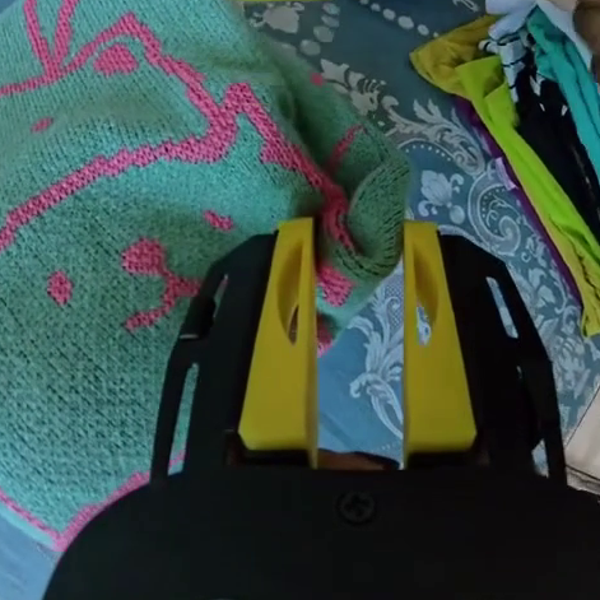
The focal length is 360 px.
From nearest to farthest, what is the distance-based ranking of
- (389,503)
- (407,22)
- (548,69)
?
(389,503), (548,69), (407,22)

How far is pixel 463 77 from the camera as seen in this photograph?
1.067 feet

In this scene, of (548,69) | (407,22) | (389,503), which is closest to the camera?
(389,503)

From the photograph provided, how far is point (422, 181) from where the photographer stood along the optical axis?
0.36 meters

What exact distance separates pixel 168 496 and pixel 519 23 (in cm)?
49.6

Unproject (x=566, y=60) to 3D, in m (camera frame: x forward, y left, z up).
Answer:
(0.250, -0.281, 0.248)

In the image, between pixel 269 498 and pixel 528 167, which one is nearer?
pixel 269 498

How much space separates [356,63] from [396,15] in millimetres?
126

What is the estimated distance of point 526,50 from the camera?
0.29 meters

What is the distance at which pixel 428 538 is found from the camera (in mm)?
48

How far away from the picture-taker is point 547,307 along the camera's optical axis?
0.40 meters

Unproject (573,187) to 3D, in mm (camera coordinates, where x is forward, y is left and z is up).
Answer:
(330, -327, 124)

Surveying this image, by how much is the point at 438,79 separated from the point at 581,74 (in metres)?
0.17

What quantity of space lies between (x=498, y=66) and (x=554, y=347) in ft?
1.23

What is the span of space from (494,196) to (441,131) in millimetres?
109

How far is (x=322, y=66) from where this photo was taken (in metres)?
0.34

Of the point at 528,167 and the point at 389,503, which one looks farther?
the point at 528,167

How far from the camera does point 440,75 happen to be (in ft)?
1.17

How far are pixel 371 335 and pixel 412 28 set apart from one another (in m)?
0.41

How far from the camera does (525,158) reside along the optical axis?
346 mm

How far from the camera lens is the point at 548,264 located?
16.10 inches

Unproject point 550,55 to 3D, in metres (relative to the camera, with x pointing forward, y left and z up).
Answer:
(0.259, -0.268, 0.258)
